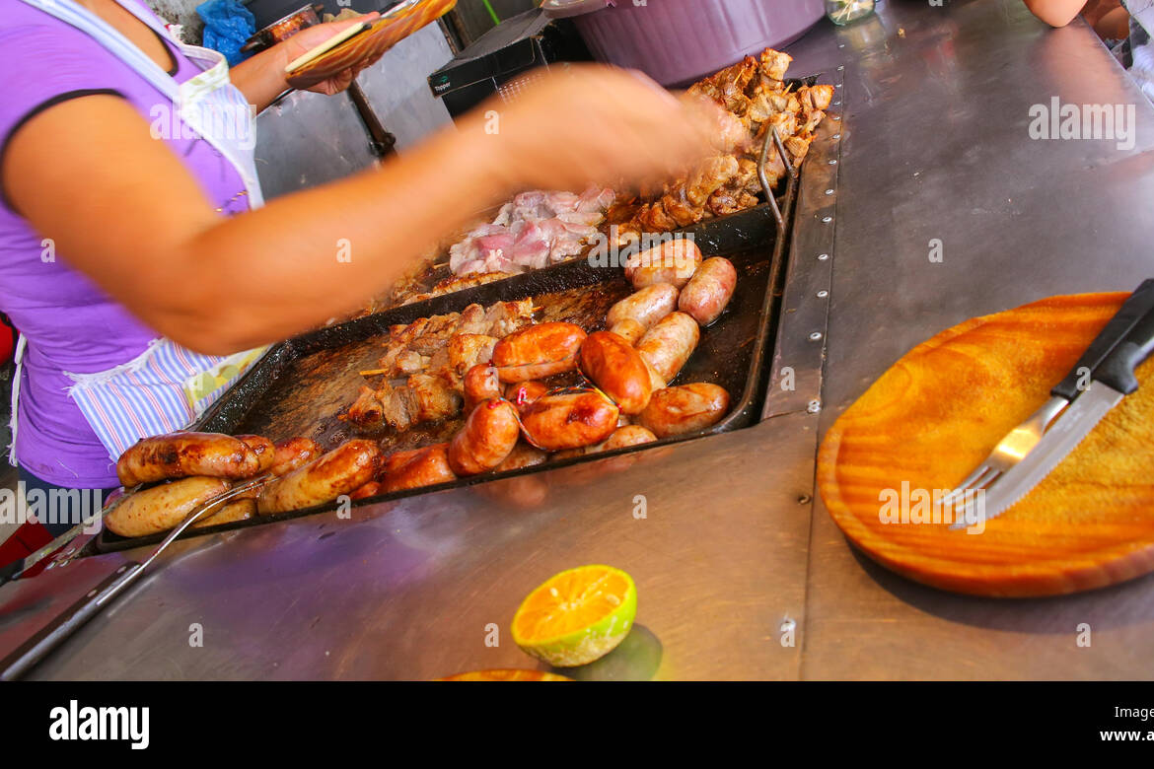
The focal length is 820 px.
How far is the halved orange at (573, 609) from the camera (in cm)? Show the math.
Edges: (513, 616), (636, 616)
True size ≈ 17.7 cm
Size in the image = 636 - 513 = 123 px
Depth = focal length · true size / size in the image = 820 · 17.7 / 123 = 118.0 cm
